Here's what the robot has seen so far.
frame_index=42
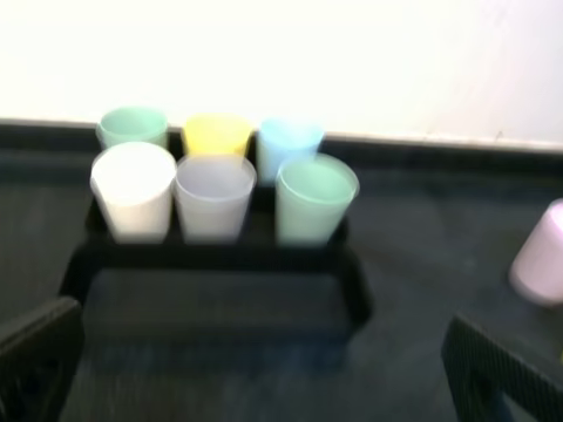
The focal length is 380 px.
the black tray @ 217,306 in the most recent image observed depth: 35.2 cm
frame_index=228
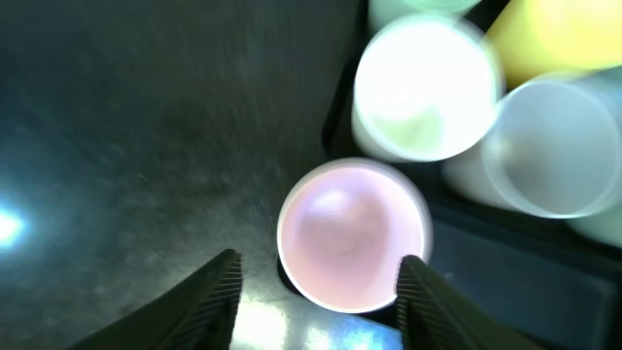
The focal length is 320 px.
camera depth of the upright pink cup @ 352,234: 17.4 cm
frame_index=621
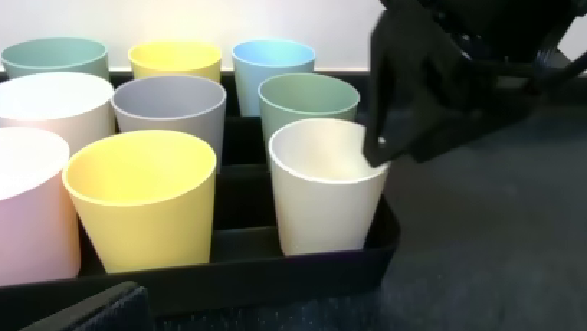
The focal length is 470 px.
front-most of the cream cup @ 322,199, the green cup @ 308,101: the cream cup
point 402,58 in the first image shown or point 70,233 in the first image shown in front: point 70,233 in the first image shown
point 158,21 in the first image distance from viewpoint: 39.7 cm
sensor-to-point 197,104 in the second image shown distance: 25.9 cm
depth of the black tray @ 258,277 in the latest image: 27.6 cm
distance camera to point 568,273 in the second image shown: 24.3 cm
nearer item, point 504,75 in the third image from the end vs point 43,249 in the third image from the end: point 43,249 in the third image from the end
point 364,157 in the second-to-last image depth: 25.3 cm
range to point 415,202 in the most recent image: 40.1 cm
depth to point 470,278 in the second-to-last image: 24.4 cm
